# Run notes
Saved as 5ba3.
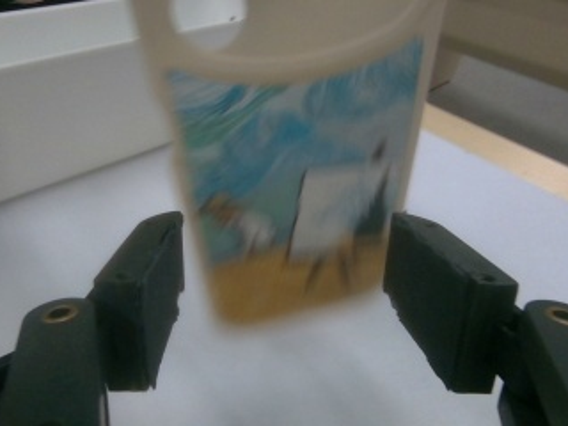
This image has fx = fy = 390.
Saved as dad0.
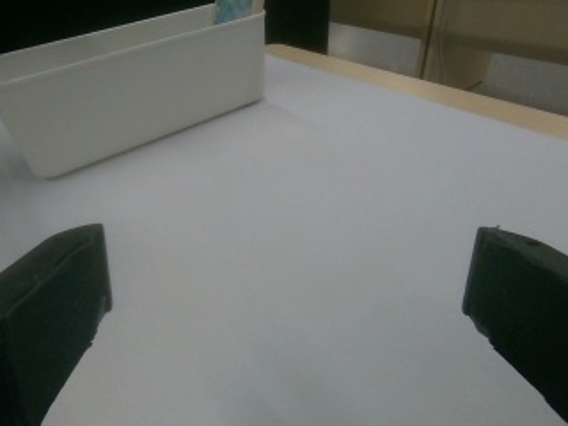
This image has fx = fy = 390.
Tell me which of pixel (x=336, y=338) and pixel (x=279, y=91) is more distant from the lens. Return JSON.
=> {"estimate": "pixel (x=279, y=91)"}
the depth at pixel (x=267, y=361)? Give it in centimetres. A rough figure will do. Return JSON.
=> {"estimate_cm": 20}
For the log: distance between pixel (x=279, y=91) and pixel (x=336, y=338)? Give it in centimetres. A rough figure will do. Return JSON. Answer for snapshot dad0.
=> {"estimate_cm": 34}
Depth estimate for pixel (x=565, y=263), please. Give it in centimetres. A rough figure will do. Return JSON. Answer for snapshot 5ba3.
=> {"estimate_cm": 27}
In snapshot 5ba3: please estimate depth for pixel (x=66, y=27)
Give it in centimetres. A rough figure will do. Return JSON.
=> {"estimate_cm": 30}
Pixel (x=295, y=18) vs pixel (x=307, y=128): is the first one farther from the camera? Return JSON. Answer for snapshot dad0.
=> {"estimate": true}
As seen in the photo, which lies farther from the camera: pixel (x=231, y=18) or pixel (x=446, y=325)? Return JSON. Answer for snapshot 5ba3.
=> {"estimate": "pixel (x=231, y=18)"}
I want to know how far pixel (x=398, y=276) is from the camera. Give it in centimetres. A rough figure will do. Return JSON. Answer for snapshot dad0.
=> {"estimate_cm": 24}
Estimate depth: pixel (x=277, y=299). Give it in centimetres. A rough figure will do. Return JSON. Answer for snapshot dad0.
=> {"estimate_cm": 23}
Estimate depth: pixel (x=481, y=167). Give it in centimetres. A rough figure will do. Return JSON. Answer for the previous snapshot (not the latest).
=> {"estimate_cm": 35}
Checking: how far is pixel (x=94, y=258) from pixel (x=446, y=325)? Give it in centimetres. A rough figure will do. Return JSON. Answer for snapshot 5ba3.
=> {"estimate_cm": 22}
